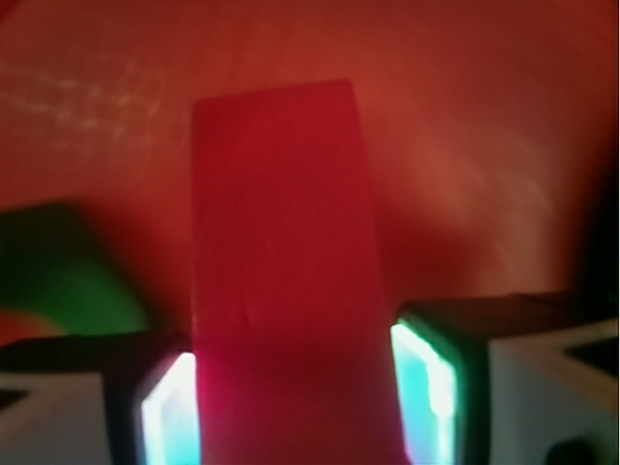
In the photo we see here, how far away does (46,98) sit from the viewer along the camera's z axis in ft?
0.294

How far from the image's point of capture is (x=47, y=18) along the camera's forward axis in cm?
8.5

